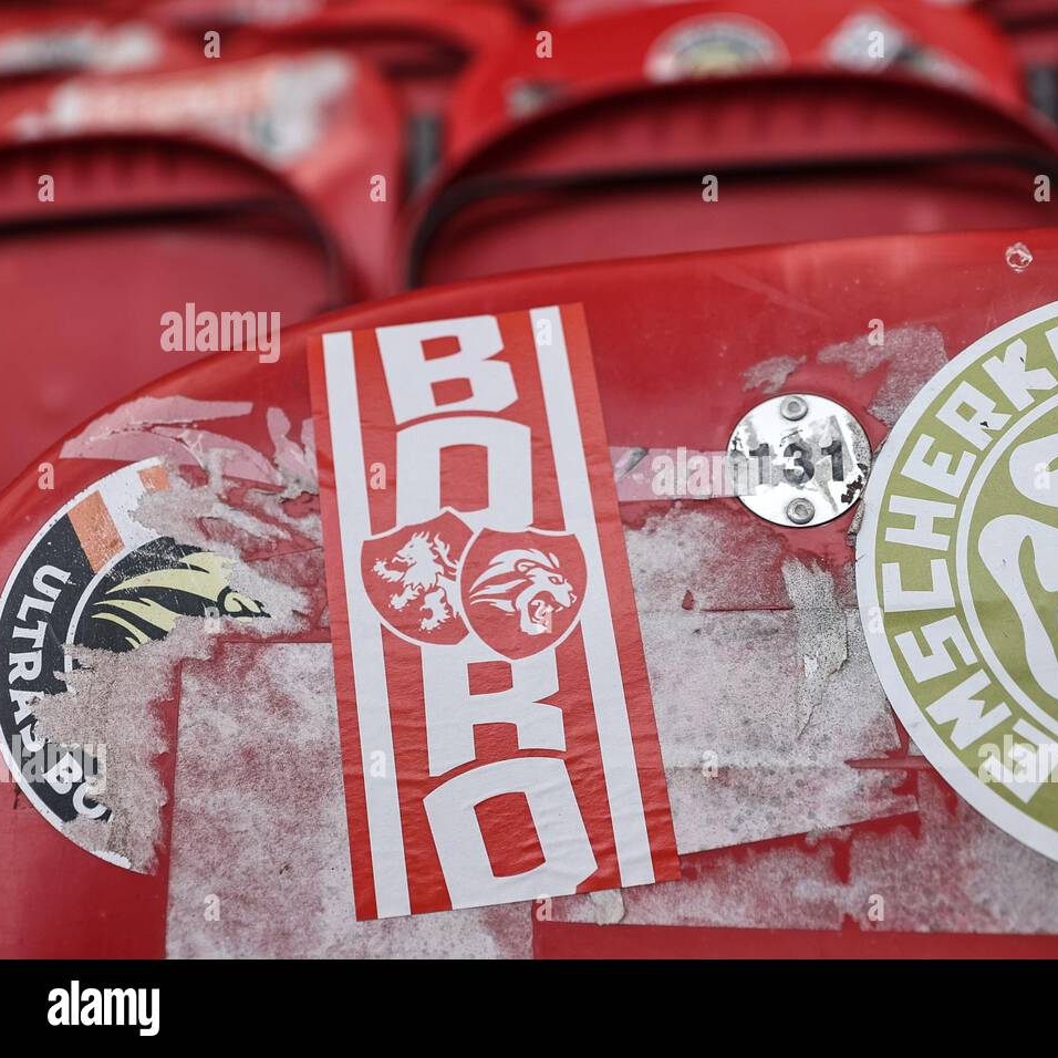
Compute the real length of the boro sticker @ column 483, row 618. Round it.
close to 10 cm
narrower than 4 cm, the boro sticker @ column 483, row 618? True or false?
False
